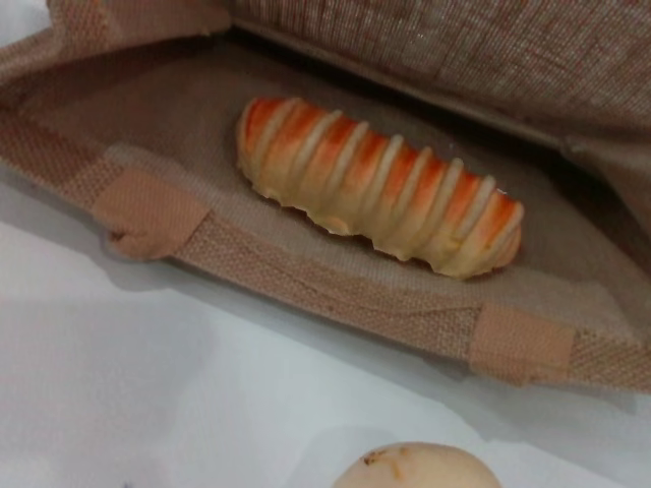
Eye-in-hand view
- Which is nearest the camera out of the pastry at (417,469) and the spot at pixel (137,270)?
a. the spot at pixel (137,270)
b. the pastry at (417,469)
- b
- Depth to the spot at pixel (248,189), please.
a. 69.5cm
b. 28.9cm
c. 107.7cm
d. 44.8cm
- b
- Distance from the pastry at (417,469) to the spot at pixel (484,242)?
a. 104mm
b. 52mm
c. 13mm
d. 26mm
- a
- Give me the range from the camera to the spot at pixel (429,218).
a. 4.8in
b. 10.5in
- b
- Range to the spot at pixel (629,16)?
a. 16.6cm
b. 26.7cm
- b
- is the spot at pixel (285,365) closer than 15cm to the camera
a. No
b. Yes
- a
